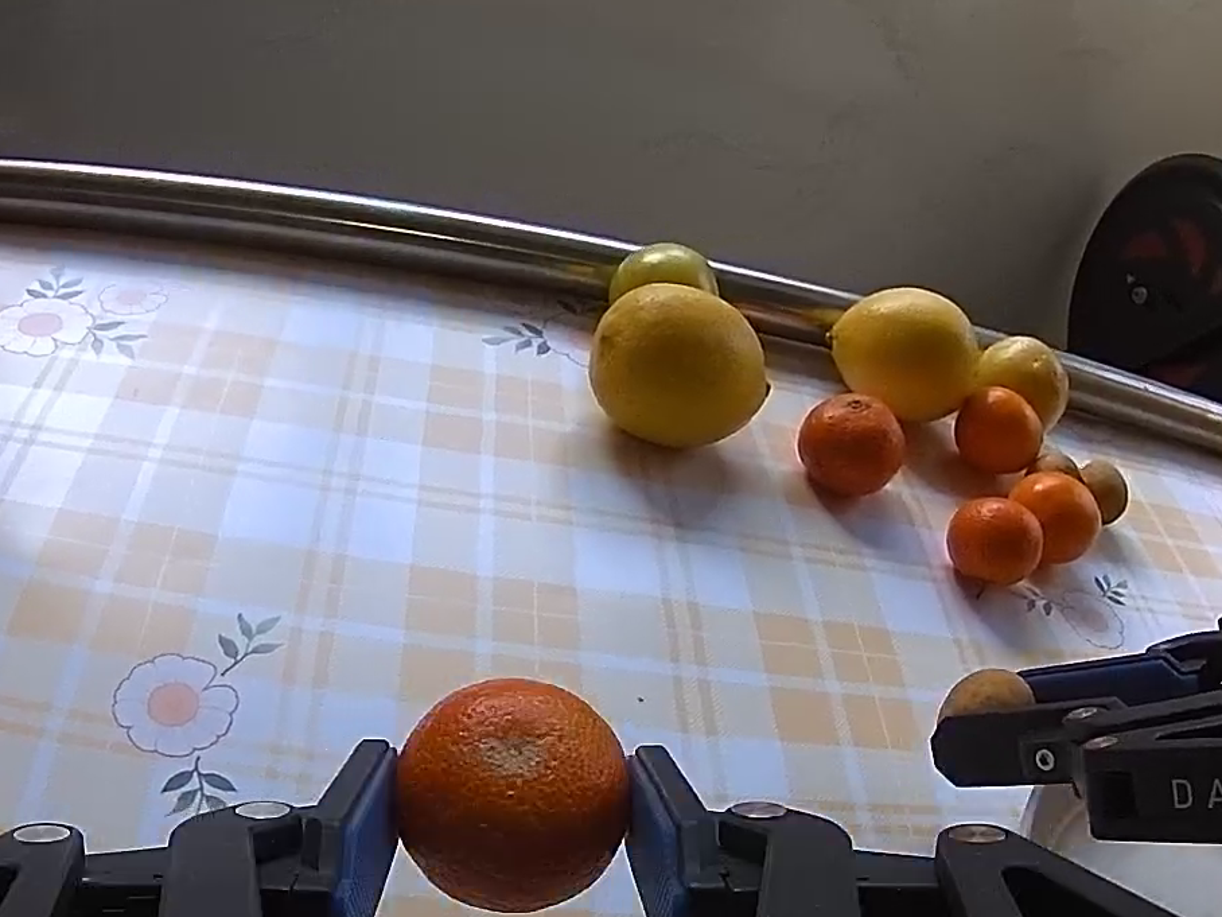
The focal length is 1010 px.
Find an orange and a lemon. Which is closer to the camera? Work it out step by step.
Orange: at (513, 781), depth ~ 13.4 cm
Lemon: at (677, 361), depth ~ 32.5 cm
Comparison: 13.4 < 32.5
Closer to the camera: orange
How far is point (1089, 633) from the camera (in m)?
0.33
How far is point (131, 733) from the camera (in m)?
0.23
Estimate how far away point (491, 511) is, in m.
0.31
